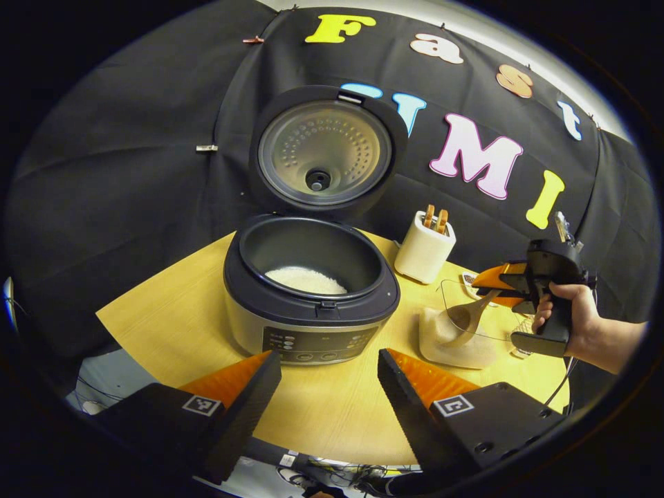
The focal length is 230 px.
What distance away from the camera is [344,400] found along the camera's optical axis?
236 mm

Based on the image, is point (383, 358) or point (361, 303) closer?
point (383, 358)

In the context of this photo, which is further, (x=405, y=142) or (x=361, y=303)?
(x=405, y=142)

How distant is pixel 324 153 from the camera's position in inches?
12.18

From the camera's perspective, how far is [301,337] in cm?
20.2

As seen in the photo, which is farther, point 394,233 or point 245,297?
point 394,233

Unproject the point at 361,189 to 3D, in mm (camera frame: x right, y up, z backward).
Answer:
(50, 115, -360)

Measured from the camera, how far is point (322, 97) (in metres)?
0.22

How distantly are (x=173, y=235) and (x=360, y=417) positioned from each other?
0.93 metres

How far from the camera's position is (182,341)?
0.24 m

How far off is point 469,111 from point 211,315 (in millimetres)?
1046

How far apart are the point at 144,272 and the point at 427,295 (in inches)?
38.76

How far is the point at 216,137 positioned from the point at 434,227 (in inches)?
36.19

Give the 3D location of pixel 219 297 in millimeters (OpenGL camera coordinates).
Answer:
(-202, -97, -353)

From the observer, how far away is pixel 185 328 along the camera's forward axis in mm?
268

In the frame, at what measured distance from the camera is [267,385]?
0.351 feet

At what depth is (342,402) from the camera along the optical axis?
0.761 ft

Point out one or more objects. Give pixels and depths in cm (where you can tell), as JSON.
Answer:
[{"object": "rice cooker", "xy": [310, 304], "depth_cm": 20.8}, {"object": "clear rice container", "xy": [456, 340]}, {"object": "white toaster", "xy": [424, 247], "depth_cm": 52.8}]
